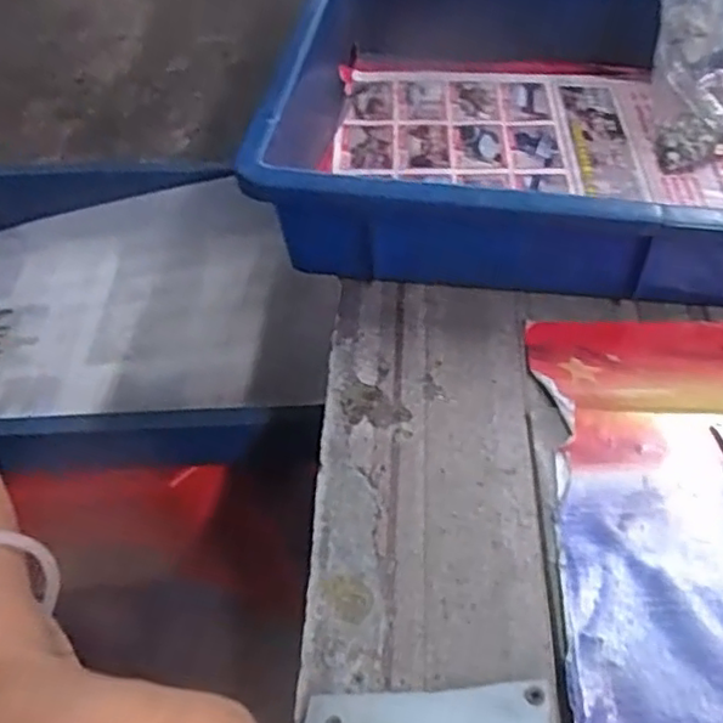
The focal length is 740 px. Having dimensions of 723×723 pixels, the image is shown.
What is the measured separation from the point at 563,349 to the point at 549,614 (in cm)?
15.4

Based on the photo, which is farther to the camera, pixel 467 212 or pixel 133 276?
pixel 133 276

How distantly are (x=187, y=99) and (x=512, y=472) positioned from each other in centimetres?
170.1

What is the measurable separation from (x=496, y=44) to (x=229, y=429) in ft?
1.186

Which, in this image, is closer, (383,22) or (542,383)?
(542,383)

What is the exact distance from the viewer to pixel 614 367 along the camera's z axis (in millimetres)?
391

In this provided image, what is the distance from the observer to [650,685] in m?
0.277

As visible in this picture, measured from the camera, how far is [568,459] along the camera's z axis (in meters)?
0.352

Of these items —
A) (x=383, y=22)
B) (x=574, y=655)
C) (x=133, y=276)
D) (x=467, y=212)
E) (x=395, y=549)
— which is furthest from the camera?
(x=133, y=276)

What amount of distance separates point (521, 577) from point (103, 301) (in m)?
0.497

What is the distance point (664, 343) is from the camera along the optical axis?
40.1cm

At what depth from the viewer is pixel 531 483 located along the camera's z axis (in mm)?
348

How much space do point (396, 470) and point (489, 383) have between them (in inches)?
2.80

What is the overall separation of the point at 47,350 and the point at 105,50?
5.088 feet

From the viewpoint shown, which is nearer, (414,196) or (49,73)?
(414,196)

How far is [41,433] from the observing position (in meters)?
0.524

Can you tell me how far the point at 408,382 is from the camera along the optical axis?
39.5cm

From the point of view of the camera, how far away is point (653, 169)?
49.5 cm

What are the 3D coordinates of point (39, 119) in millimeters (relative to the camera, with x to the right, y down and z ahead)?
(-654, -503, 1766)

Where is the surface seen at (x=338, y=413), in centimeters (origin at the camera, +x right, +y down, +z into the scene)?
(-0.9, 2.8, 38.6)

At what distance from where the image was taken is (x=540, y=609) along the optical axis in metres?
0.306

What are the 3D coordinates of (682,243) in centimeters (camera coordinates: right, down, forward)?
(16.6, -6.1, 36.3)

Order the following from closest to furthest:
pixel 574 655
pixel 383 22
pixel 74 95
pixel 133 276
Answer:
pixel 574 655
pixel 383 22
pixel 133 276
pixel 74 95
